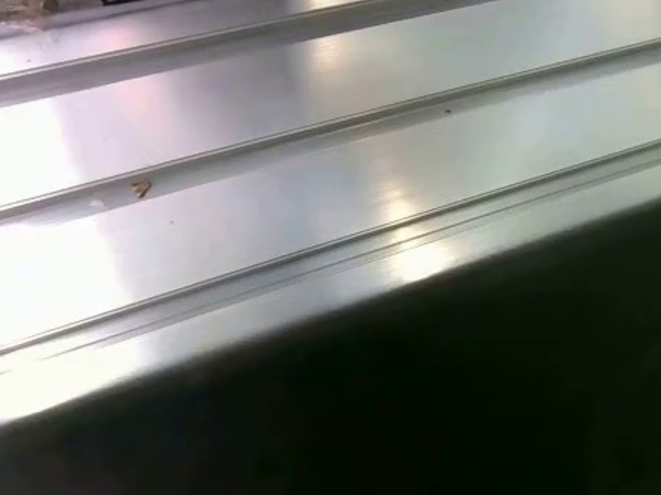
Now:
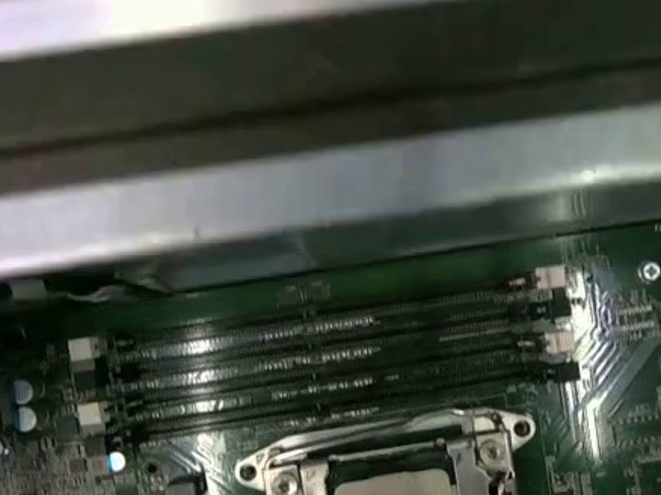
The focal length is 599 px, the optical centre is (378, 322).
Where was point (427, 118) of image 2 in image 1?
moved
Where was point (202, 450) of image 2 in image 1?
out of view
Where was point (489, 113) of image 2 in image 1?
moved
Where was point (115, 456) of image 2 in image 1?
out of view
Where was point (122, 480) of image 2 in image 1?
out of view
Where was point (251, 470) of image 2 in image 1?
out of view
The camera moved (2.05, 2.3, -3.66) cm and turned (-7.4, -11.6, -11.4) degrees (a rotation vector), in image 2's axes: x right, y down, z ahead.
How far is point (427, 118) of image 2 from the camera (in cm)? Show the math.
Match in image 1: it moved, so can't triangulate
Depth ≈ 5.4 cm
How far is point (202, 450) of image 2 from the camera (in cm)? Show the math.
Match in image 1: out of view, so can't triangulate
Depth ≈ 20.5 cm
